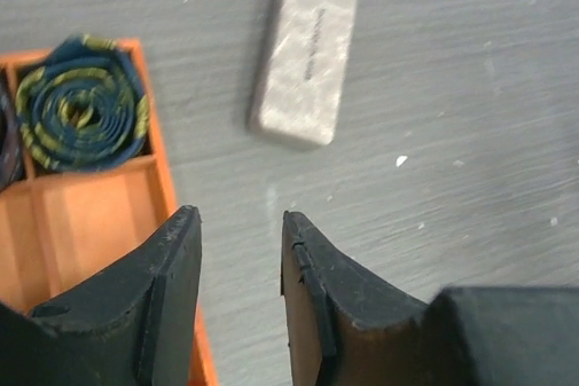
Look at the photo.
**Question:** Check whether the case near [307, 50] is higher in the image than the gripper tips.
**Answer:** Yes.

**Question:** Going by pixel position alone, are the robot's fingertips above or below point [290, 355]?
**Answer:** The robot's fingertips appear above point [290, 355] in the picture.

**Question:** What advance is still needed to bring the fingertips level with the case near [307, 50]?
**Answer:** 253 millimetres more.

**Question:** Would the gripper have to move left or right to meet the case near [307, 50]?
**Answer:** The case near [307, 50]? right.

